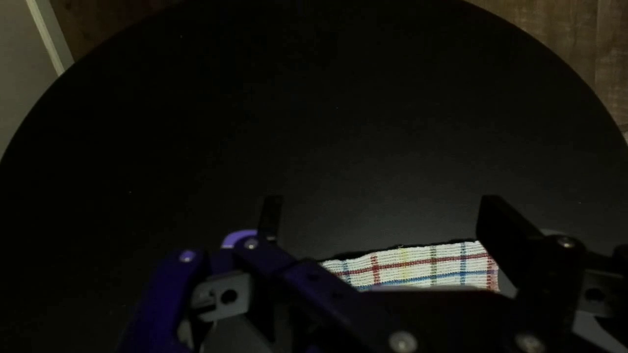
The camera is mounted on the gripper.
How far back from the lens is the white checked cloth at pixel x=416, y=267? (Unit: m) 0.535 meters
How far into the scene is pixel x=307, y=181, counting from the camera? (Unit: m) 0.498 meters
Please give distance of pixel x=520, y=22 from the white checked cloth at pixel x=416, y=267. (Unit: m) 0.986 meters
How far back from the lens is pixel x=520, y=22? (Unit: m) 1.126 meters
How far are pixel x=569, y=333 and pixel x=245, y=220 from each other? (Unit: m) 0.468 meters
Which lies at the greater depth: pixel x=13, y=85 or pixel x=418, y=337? pixel x=13, y=85
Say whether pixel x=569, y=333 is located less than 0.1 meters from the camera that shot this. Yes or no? yes
